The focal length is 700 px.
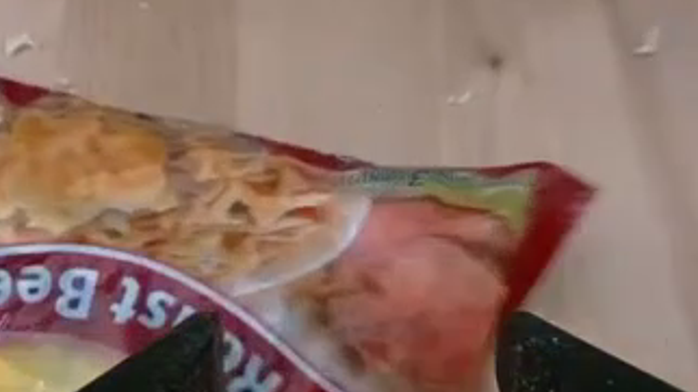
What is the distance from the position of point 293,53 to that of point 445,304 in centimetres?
9.5

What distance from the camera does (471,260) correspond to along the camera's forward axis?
0.421 ft

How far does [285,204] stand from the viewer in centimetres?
13.1

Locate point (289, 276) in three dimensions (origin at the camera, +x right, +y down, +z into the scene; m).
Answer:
(-0.011, 0.014, 0.125)

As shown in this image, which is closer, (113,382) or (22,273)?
(113,382)

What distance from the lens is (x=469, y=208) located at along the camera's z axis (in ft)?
0.435

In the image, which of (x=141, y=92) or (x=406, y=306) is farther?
(x=141, y=92)

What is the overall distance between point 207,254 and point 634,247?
101 mm

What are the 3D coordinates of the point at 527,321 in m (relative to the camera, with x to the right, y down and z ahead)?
(0.026, 0.018, 0.103)

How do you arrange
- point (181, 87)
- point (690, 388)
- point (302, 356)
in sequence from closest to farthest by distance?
point (302, 356)
point (690, 388)
point (181, 87)

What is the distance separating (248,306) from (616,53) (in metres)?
0.125

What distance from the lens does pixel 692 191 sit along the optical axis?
17.4 centimetres

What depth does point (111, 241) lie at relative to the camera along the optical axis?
0.419 feet

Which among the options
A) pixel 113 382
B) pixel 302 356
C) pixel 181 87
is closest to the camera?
pixel 113 382

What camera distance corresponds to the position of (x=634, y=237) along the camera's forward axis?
0.556ft

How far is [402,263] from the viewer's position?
4.99 inches

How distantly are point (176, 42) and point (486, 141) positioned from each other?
8.9cm

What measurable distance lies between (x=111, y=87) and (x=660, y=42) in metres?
0.147

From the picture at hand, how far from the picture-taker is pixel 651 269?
0.545 ft

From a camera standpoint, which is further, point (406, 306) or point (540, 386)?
point (406, 306)

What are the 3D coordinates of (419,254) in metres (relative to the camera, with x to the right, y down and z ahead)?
(0.012, 0.011, 0.128)

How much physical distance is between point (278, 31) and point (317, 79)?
0.020 m

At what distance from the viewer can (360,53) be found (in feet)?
0.630
